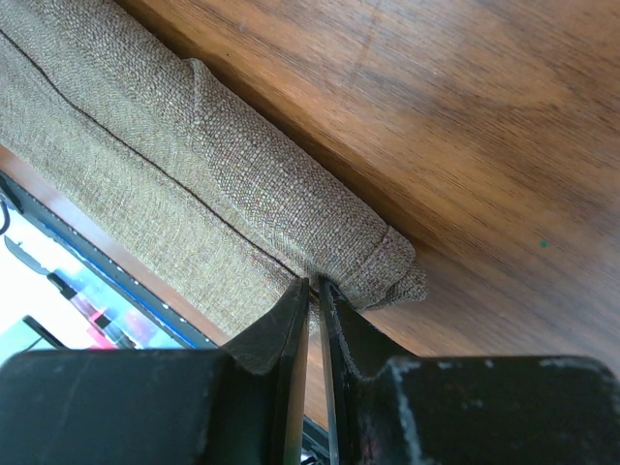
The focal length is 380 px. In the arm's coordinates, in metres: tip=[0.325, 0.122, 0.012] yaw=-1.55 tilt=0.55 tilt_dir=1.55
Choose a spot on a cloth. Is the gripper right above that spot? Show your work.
Cloth: pixel (78, 118)
Where the gripper would land: (314, 284)
Offset right in the picture ≈ -0.121 m
Offset up in the picture ≈ 0.035 m
Picture right, in the arm's axes = (cos(yaw), sin(yaw)) = (cos(-1.55), sin(-1.55)) = (0.021, -1.000)
Picture up, in the arm's axes = (-sin(yaw), cos(yaw)) = (1.000, 0.021)
Move = offset right × picture right + offset up × picture up = -0.121 × (0.021, -1.000) + 0.035 × (1.000, 0.021) = (0.032, 0.122) m
Goal = tip + move = (0.325, 0.122) + (0.032, 0.122) = (0.357, 0.244) m
Distance to move = √(0.032² + 0.122²) = 0.126 m
Lined up (within 0.02 m)? 0.126 ≥ 0.02, so no
